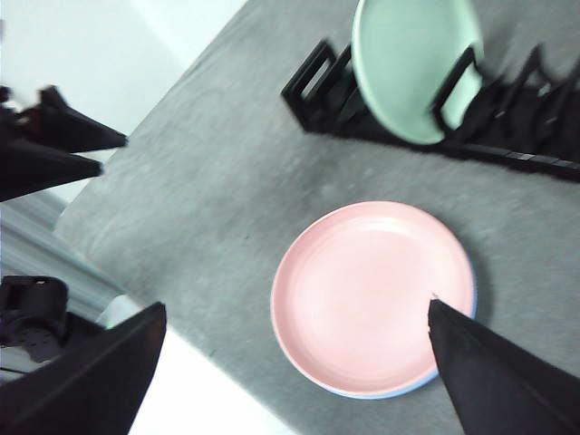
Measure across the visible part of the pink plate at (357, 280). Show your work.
Physical size ≈ 19.9 cm
Opposite edges: (317, 382), (424, 212)
Size in pixels = √((424 - 317)² + (382 - 212)²) = 201 px
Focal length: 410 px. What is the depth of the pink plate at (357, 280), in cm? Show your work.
Depth = focal length · physical size / size in pixels = 410 · 19.9 / 201 = 40.6 cm
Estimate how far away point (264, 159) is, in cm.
64.1
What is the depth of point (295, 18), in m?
0.856
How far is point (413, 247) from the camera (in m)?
0.423
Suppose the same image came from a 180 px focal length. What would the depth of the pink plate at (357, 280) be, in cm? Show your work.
Depth = focal length · physical size / size in pixels = 180 · 19.9 / 201 = 17.8 cm
